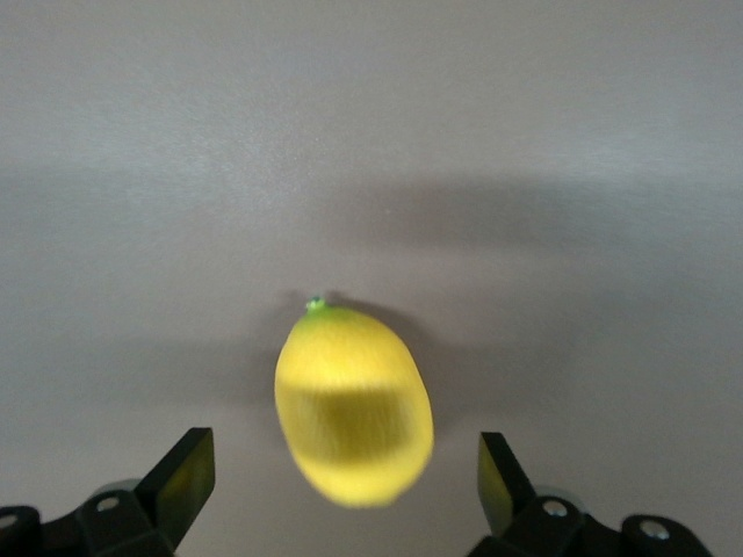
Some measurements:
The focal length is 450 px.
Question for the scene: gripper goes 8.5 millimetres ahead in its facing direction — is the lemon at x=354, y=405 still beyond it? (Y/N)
Y.
